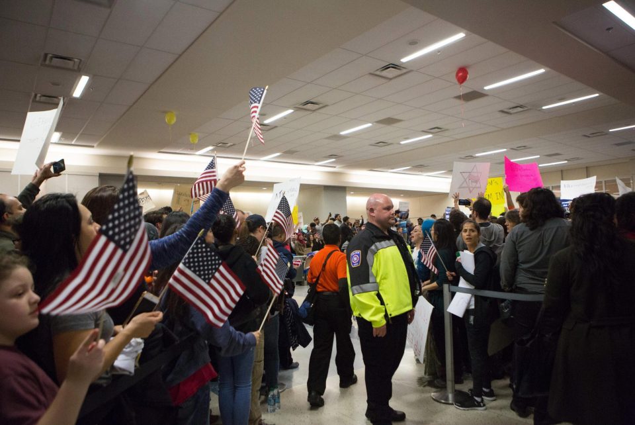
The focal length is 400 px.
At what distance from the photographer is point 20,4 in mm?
4320

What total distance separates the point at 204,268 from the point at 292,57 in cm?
469

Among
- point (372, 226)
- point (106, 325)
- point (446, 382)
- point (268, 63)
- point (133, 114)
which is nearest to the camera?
point (106, 325)

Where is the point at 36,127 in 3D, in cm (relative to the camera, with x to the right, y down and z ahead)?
(-203, -61, 291)

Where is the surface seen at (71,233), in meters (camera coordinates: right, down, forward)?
(-0.86, 0.07, 1.42)

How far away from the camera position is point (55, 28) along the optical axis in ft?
15.9

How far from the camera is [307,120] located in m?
9.35

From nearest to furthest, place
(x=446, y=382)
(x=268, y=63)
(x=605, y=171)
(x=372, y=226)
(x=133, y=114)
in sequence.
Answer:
(x=372, y=226) → (x=446, y=382) → (x=268, y=63) → (x=133, y=114) → (x=605, y=171)

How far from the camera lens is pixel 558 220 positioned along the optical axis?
3.10 metres

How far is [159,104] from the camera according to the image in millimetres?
7664

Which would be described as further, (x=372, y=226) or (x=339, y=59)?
(x=339, y=59)

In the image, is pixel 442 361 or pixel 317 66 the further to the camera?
pixel 317 66

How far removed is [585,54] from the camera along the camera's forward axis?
5.95 meters

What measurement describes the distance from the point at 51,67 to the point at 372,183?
557 inches

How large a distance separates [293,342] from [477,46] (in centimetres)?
490

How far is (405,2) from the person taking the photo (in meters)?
4.40

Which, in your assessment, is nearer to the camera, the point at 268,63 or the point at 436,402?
the point at 436,402

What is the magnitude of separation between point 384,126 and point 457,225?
20.1 feet

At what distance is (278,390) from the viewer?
12.5ft

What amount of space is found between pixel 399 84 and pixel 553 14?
286 centimetres

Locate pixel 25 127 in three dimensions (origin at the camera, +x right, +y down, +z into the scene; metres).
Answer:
(-2.18, -0.63, 3.01)

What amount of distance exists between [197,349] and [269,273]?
75 centimetres

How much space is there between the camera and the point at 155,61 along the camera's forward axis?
19.2ft
